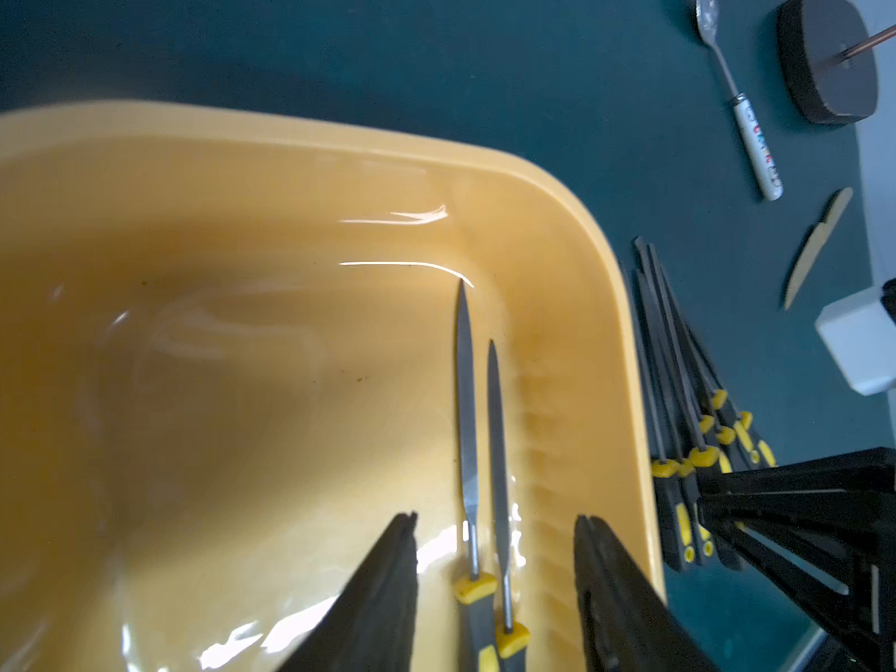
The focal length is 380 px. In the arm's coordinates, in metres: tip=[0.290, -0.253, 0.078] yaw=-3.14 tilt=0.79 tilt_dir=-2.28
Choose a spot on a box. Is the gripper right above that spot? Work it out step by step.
Box: at (202, 261)
Going straight down, the gripper lands at: (417, 480)
Gap right in the picture: about -0.070 m
Gap up in the picture: about 0.071 m
Picture right, in the arm's axes = (cos(yaw), sin(yaw)) = (cos(-3.14), sin(-3.14)) = (-1.000, -0.002)
Picture up, in the arm's axes = (-sin(yaw), cos(yaw)) = (0.002, -1.000)
Move = gap right * picture right + gap up * picture up = -0.070 * (-1.000, -0.002) + 0.071 * (0.002, -1.000) = (0.070, -0.071) m
Goal = tip + move = (0.290, -0.253) + (0.070, -0.071) = (0.360, -0.324) m
Length of the move = sqrt(0.070^2 + (-0.071)^2) = 0.100 m
Lined up (within 0.02 m)? 0.100 >= 0.02, so no
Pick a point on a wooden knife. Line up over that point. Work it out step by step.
Wooden knife: at (814, 251)
Going straight down, the gripper lands at: (417, 480)
Gap right in the picture: about 0.387 m
Gap up in the picture: about 0.143 m
Picture right, in the arm's axes = (cos(yaw), sin(yaw)) = (cos(-3.14), sin(-3.14)) = (-1.000, -0.002)
Picture up, in the arm's axes = (-sin(yaw), cos(yaw)) = (0.002, -1.000)
Move = gap right * picture right + gap up * picture up = 0.387 * (-1.000, -0.002) + 0.143 * (0.002, -1.000) = (-0.387, -0.144) m
Goal = tip + move = (0.290, -0.253) + (-0.387, -0.144) = (-0.097, -0.397) m
Length of the move = sqrt((-0.387)^2 + (-0.144)^2) = 0.413 m
Lined up before moving (within 0.02 m)? 0.413 >= 0.02, so no
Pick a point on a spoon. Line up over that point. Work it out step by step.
Spoon: at (748, 128)
Going straight down, the gripper lands at: (417, 480)
Gap right in the picture: about 0.264 m
Gap up in the picture: about 0.218 m
Picture right, in the arm's axes = (cos(yaw), sin(yaw)) = (cos(-3.14), sin(-3.14)) = (-1.000, -0.002)
Picture up, in the arm's axes = (-sin(yaw), cos(yaw)) = (0.002, -1.000)
Move = gap right * picture right + gap up * picture up = 0.264 * (-1.000, -0.002) + 0.218 * (0.002, -1.000) = (-0.264, -0.219) m
Goal = tip + move = (0.290, -0.253) + (-0.264, -0.219) = (0.026, -0.472) m
Length of the move = sqrt((-0.264)^2 + (-0.219)^2) = 0.343 m
Lined up before moving (within 0.02 m)? 0.343 >= 0.02, so no
